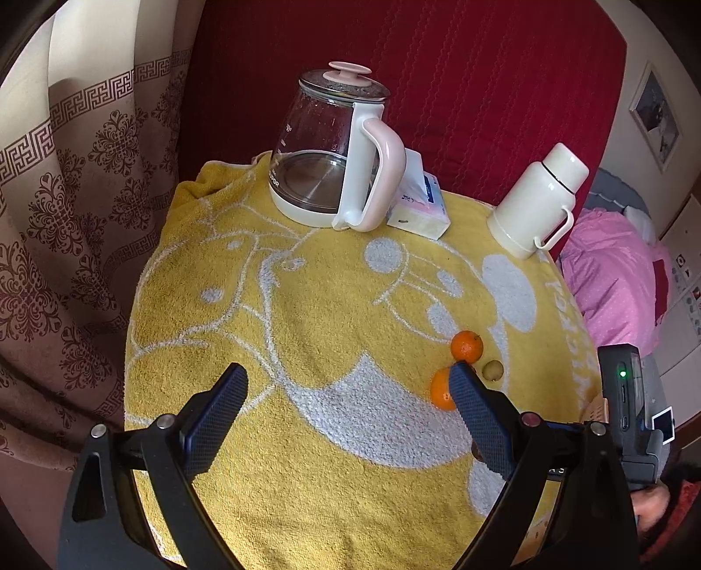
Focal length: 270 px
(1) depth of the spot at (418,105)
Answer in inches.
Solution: 27.0
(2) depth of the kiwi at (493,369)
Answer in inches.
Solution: 11.0
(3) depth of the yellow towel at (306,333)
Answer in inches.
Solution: 10.4
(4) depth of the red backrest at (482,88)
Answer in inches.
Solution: 25.2
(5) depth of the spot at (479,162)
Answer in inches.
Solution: 32.4
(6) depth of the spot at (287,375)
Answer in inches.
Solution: 9.2
